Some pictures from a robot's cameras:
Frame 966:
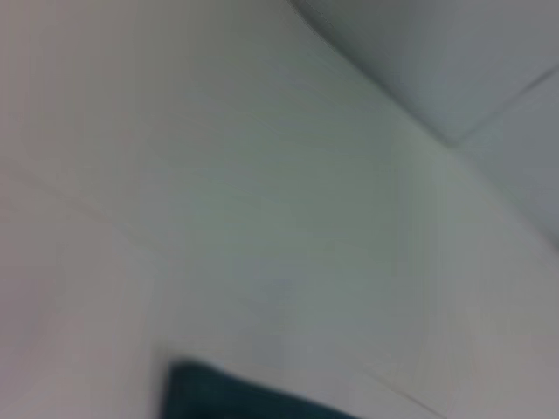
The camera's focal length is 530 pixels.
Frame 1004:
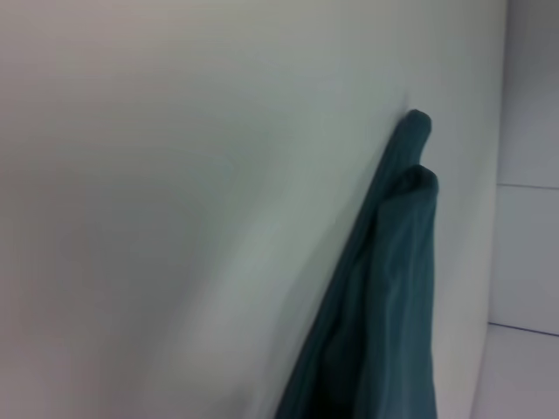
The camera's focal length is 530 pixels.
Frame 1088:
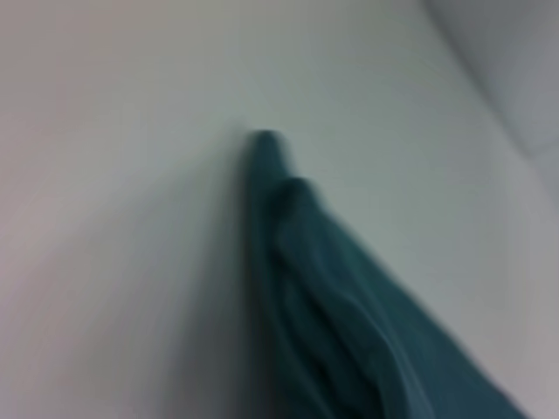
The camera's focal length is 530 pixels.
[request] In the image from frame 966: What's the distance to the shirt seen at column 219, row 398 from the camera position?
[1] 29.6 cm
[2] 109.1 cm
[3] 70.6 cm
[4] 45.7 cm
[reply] [1]
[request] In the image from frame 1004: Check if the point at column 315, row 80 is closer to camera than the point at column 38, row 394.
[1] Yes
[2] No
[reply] [2]
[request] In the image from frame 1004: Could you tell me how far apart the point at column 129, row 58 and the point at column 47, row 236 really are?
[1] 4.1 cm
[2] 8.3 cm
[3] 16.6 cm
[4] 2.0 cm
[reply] [1]
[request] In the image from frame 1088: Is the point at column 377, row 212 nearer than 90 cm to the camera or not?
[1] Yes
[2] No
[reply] [1]
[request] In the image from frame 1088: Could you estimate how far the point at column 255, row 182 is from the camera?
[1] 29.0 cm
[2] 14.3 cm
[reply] [1]
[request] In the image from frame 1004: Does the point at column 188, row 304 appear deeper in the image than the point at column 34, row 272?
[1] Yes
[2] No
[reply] [1]
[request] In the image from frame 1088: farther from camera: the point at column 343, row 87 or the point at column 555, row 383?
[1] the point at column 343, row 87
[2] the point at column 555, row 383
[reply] [2]
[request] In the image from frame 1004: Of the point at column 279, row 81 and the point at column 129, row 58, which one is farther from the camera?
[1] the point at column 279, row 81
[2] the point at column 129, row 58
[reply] [1]
